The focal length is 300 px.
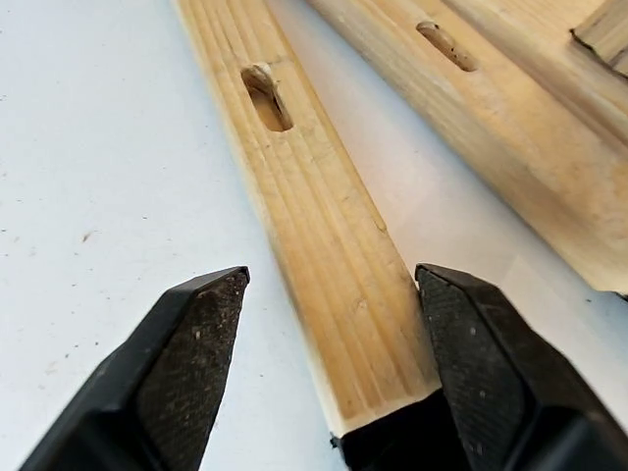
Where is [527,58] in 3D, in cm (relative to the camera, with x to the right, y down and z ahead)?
(8.7, -8.3, 12.6)

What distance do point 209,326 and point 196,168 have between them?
0.09 metres

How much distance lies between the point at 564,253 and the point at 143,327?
0.458 feet

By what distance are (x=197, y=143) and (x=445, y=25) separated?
0.418ft

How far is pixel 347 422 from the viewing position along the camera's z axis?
0.08m

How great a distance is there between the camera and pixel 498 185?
0.12m

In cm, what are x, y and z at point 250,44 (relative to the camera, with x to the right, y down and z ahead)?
(-3.0, -8.9, 12.7)

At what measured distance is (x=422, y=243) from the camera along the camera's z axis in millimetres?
123

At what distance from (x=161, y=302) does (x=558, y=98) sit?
0.16 meters

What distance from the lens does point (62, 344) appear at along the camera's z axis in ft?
0.35

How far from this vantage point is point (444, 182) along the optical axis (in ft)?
0.44

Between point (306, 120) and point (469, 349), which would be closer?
point (469, 349)

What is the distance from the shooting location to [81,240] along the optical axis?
0.396 ft

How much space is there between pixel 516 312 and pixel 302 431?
0.08m

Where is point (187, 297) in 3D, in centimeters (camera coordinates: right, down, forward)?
(-3.1, 1.0, 6.8)

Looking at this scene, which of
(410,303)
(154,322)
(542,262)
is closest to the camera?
(154,322)

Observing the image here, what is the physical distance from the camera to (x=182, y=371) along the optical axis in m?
0.06

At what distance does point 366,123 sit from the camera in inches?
5.70

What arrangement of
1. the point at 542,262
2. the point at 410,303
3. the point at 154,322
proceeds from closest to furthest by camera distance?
the point at 154,322 < the point at 410,303 < the point at 542,262

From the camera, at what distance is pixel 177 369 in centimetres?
6.1

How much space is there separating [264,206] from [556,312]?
119 millimetres

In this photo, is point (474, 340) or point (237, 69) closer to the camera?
point (474, 340)

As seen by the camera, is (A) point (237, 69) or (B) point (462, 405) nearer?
(B) point (462, 405)
